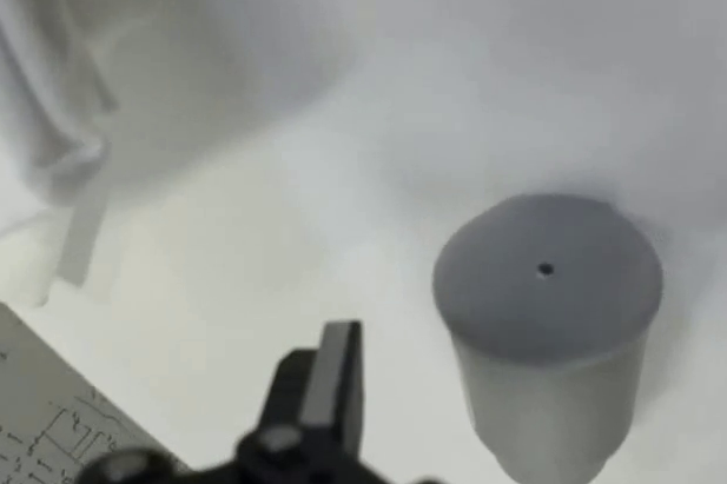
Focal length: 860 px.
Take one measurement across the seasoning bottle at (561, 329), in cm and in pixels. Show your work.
Physical size ≈ 6.3 cm
Edge pixels: (520, 196), (604, 464)
Size in the image = √((604 − 520)² + (464 − 196)²) = 281 px
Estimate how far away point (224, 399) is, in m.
0.29
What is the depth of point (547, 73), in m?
0.17
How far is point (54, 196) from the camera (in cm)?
14.3
